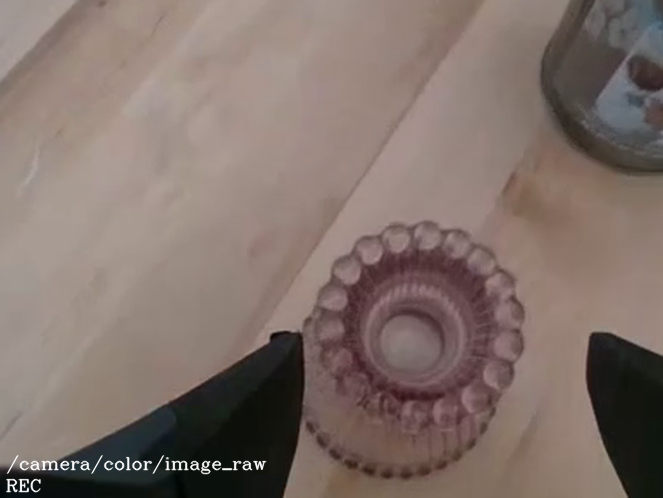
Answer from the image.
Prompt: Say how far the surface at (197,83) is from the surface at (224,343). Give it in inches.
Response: 4.0 in

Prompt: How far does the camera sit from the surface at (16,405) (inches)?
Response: 7.7 in

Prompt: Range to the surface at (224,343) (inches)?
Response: 7.8 in

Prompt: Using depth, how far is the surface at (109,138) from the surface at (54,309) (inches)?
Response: 2.6 in

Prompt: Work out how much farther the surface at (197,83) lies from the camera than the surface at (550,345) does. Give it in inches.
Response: 1.3 in

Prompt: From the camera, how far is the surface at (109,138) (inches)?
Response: 8.7 in

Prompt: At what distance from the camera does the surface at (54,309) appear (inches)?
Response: 8.0 in

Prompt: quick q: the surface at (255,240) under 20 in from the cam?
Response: Yes

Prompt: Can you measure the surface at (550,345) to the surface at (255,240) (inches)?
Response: 4.5 in

